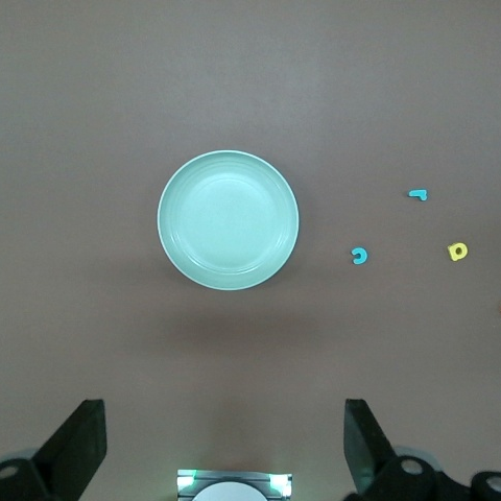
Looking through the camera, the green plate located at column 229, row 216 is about 585 millimetres away.
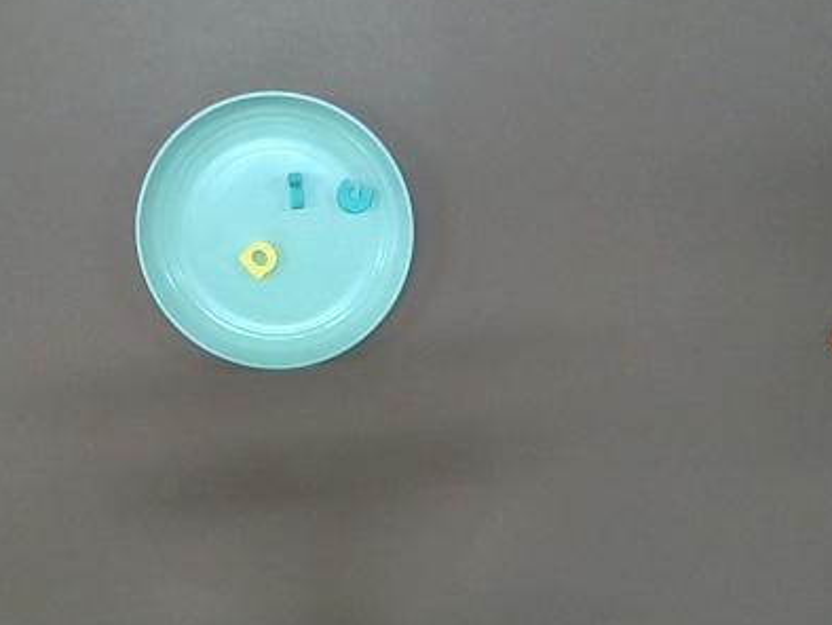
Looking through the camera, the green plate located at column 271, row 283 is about 612 millimetres away.
